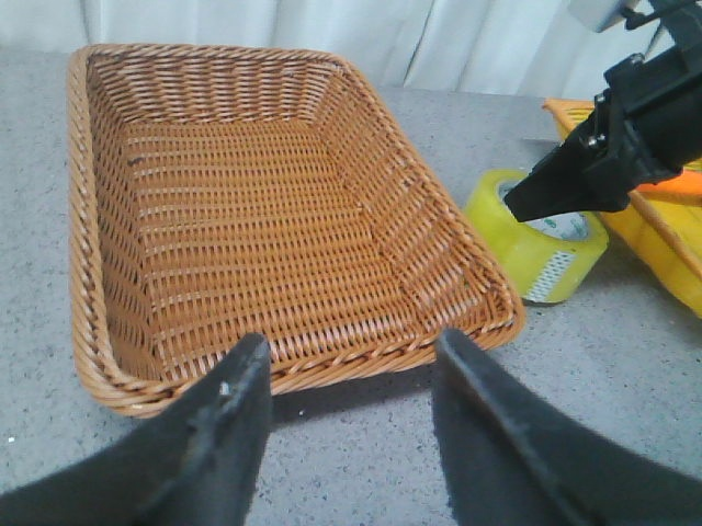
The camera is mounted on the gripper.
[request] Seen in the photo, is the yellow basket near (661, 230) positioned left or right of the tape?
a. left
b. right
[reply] b
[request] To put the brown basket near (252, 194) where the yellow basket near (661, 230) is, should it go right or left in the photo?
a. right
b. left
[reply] a
